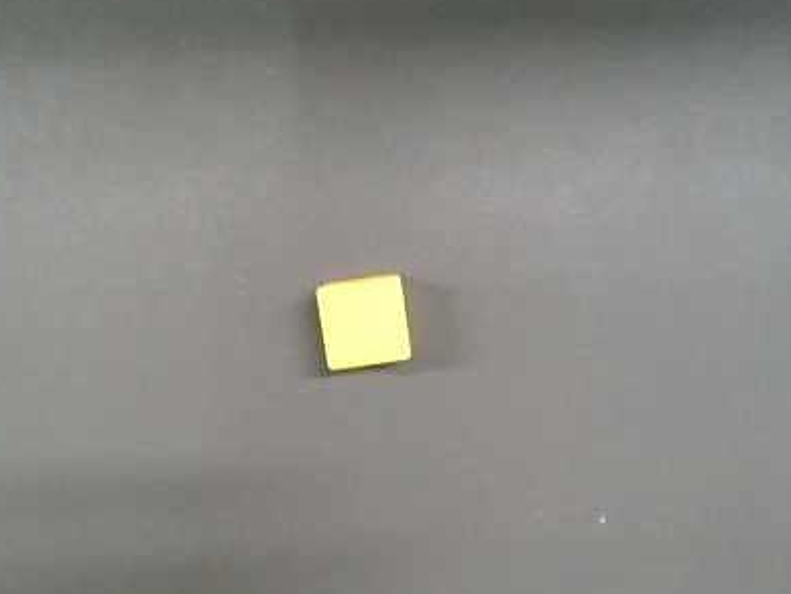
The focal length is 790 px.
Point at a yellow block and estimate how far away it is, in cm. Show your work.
Position in the image: (360, 312)
Edge pixels: (358, 280), (370, 365)
Size in the image = √((370 - 358)² + (365 - 280)²) = 86 px
True size ≈ 5.1 cm
Depth = focal length × true size / size in the image = 790 × 5.1 / 86 = 46.8 cm
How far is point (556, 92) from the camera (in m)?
0.490
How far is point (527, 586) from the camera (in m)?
0.548
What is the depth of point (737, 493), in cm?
53.2
